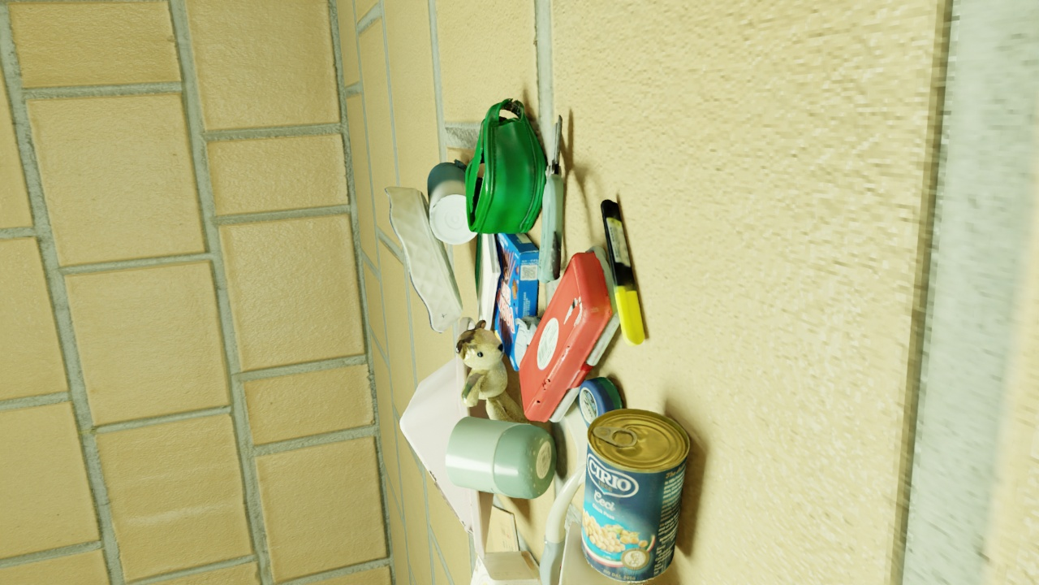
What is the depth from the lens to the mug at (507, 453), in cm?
86.0
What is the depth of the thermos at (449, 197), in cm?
99.9
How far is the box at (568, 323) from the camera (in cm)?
70.6
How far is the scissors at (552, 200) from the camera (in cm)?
69.4
